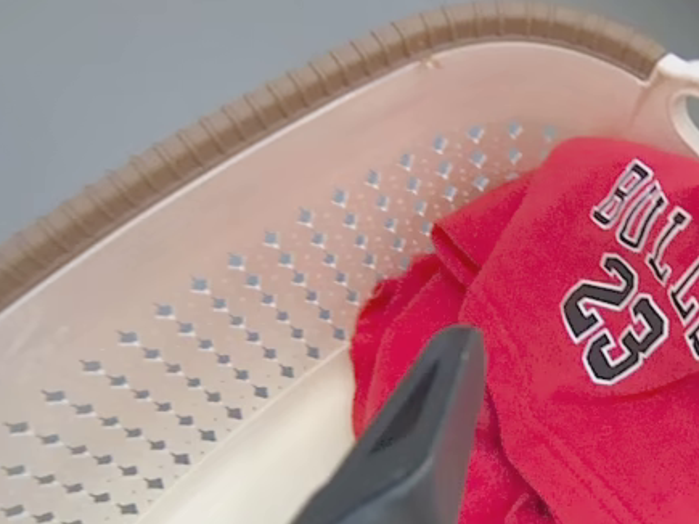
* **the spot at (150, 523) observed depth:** 0.307 m
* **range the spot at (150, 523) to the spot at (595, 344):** 0.178 m
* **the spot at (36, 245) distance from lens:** 0.211 m
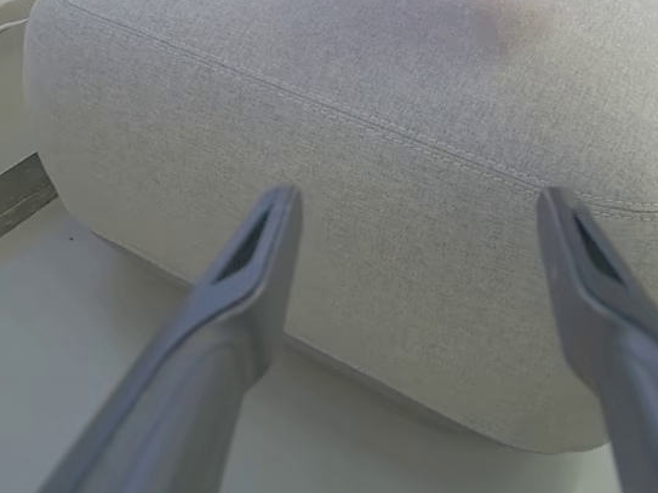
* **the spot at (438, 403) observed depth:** 0.440 m
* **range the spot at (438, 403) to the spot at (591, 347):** 0.374 m
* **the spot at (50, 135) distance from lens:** 0.482 m
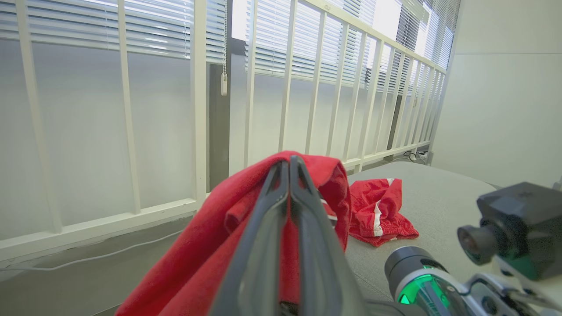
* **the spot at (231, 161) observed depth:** 1.045 m
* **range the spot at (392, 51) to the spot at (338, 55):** 0.571 m
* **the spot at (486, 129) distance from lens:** 2.039 m
